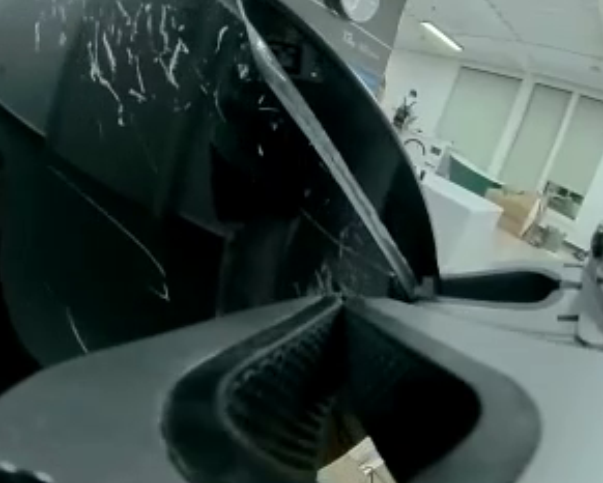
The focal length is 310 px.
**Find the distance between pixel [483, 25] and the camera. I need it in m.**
3.36

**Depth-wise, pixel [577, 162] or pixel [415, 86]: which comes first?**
pixel [577, 162]

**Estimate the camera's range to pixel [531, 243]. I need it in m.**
3.81

